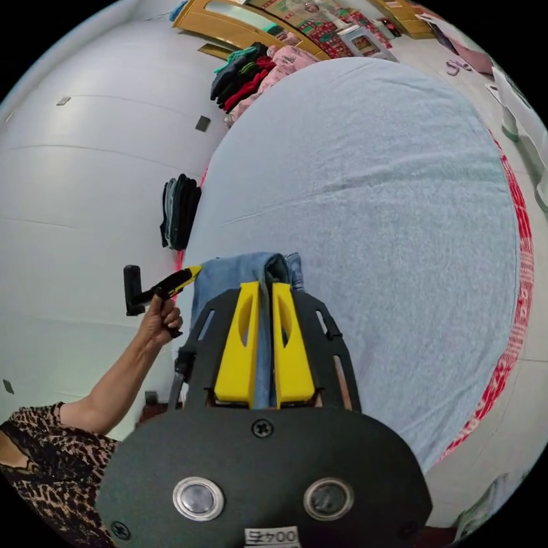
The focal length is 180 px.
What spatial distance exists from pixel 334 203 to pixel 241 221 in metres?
0.226

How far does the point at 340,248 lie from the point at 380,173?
0.312 ft

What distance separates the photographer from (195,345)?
0.072m

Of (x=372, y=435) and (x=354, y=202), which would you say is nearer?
(x=372, y=435)

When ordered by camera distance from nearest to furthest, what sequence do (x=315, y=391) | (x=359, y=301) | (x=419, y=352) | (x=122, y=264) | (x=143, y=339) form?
1. (x=315, y=391)
2. (x=419, y=352)
3. (x=359, y=301)
4. (x=143, y=339)
5. (x=122, y=264)

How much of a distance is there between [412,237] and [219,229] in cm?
44.9

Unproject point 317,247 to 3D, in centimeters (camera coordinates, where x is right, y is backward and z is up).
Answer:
(5.1, -21.2, 3.2)

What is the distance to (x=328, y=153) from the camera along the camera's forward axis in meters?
0.220

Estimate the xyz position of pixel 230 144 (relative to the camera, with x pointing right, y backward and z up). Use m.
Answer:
(-0.167, -0.620, 0.525)

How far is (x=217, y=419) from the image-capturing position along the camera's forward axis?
0.042 m

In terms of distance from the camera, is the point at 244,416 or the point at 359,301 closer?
the point at 244,416

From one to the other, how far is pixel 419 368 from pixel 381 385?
1.45 inches

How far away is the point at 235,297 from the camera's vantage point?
0.334ft

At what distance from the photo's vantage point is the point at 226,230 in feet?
1.431

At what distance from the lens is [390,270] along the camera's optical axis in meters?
0.141

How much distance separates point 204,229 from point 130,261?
649 mm

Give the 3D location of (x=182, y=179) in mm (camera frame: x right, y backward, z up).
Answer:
(-426, -740, 459)

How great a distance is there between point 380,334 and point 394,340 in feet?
0.044

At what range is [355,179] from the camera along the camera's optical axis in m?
0.184

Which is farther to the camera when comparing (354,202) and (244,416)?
(354,202)

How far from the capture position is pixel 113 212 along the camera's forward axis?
0.783m

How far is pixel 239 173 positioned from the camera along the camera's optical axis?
18.04 inches

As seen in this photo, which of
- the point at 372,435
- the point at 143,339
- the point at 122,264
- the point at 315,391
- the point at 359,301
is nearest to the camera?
the point at 372,435
